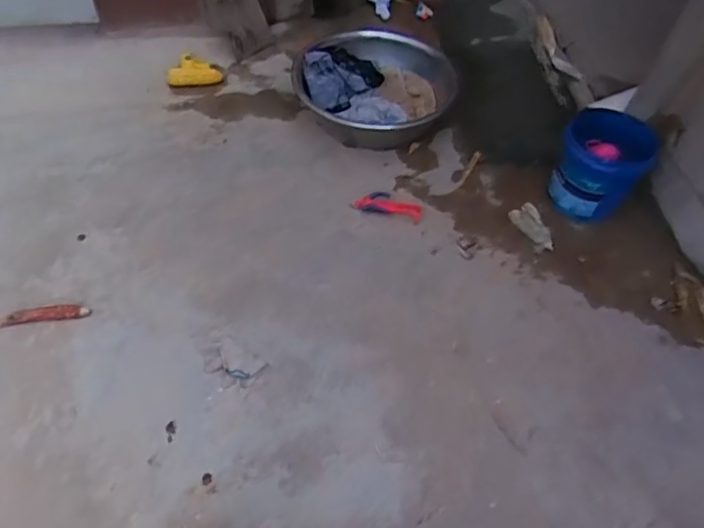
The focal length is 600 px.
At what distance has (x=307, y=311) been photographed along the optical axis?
1.643 metres

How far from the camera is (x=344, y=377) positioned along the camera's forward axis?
4.988ft

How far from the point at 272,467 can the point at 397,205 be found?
95.2 centimetres

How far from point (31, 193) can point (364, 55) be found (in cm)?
135.5

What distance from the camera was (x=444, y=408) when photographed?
1496mm

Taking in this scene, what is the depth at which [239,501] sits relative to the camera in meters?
1.328

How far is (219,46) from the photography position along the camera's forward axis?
100.05 inches

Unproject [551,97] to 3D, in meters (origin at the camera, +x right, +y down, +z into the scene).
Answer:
(0.825, -0.688, 2.447)

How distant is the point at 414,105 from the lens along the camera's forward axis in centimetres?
241.1

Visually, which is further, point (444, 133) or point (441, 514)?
point (444, 133)

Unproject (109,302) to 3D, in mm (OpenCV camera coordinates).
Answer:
(-679, 108, 1680)

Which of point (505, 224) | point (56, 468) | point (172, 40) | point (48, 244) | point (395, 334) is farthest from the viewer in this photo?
point (172, 40)

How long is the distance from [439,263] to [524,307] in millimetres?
284

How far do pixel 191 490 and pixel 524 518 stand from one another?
0.753m

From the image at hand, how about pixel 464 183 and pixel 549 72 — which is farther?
pixel 549 72

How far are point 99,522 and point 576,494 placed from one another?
1058 mm

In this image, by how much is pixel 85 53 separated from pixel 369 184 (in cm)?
139.9

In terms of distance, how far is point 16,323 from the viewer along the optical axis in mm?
1581

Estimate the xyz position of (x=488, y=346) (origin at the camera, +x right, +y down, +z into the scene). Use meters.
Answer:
(0.379, 0.228, 1.645)

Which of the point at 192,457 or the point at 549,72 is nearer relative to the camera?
the point at 192,457

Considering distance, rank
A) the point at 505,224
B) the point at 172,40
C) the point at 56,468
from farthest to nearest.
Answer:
1. the point at 172,40
2. the point at 505,224
3. the point at 56,468

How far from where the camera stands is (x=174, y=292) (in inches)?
67.14

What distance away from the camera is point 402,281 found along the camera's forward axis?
5.771 ft
